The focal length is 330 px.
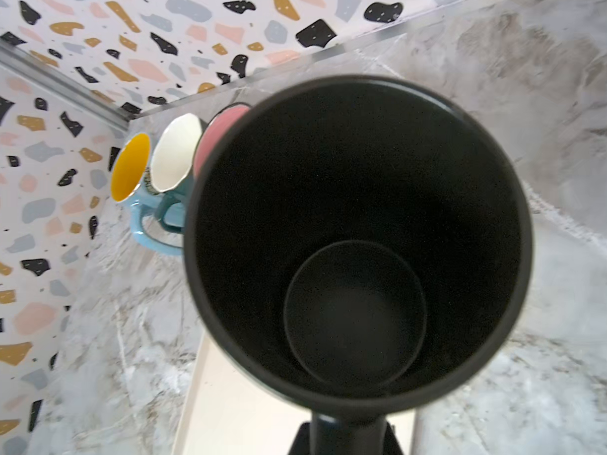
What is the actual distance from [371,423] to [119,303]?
60.8cm

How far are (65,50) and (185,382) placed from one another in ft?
1.891

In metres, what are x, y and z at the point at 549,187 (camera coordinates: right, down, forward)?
(0.191, -0.029, 0.241)

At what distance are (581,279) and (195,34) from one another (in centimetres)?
56.0

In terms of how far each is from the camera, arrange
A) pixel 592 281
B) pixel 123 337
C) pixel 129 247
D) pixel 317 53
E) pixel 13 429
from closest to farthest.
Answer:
1. pixel 592 281
2. pixel 317 53
3. pixel 123 337
4. pixel 129 247
5. pixel 13 429

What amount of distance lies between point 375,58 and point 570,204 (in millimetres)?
262

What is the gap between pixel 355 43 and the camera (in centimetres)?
44.8

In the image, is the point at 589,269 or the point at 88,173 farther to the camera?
the point at 88,173

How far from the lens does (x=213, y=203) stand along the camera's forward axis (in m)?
0.086

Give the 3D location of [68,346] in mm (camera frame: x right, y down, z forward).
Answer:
(-419, 204, 649)

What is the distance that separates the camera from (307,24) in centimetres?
46.0

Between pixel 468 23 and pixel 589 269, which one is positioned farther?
pixel 468 23

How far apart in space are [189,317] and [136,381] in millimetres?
128

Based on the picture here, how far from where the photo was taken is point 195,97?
2.129 ft

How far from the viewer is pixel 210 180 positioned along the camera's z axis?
8.5 centimetres

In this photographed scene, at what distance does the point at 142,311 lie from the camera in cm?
53.5

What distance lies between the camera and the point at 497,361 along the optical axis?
0.746ft

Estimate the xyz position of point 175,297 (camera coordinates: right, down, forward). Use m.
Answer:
(-0.178, 0.095, 0.495)

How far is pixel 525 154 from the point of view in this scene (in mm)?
259

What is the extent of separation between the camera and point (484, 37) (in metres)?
0.315

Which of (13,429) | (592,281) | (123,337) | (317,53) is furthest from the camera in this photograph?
(13,429)

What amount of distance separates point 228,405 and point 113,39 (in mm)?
553

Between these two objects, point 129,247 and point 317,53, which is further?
point 129,247
